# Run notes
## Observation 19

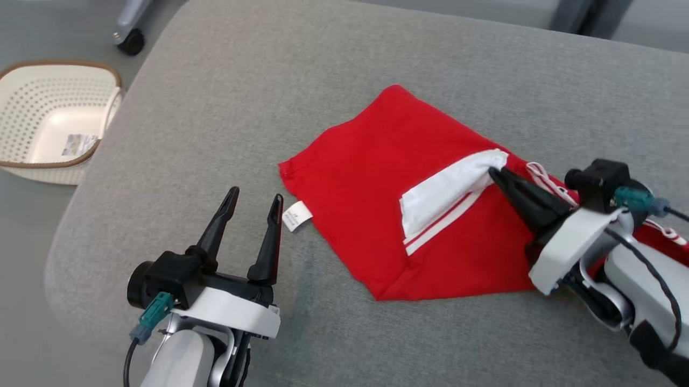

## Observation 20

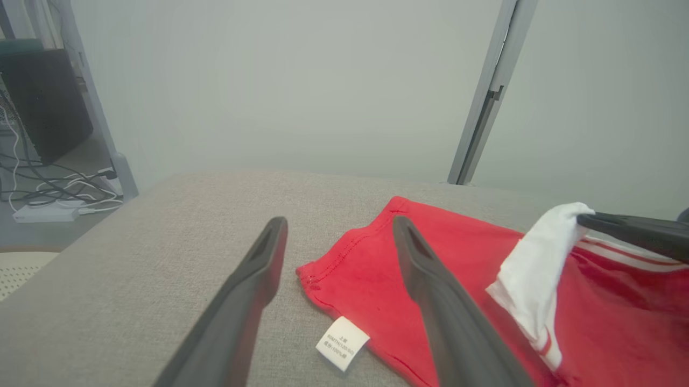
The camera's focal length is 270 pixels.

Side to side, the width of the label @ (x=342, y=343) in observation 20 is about 1 inch.
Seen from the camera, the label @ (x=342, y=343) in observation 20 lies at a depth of 7 inches.
